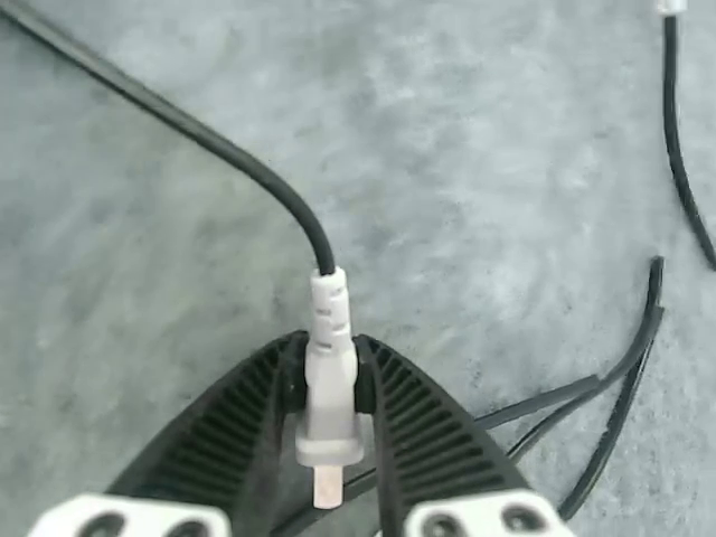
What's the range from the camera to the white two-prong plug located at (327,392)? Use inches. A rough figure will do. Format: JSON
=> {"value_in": 4}
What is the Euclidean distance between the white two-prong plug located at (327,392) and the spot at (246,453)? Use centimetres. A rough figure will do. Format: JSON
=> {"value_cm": 3}
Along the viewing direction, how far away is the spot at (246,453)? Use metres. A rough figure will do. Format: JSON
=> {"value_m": 0.09}
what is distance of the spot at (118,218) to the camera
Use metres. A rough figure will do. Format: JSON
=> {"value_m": 0.10}
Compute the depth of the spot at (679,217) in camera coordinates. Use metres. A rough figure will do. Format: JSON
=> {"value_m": 0.23}
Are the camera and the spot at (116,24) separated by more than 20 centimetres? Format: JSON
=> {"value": false}
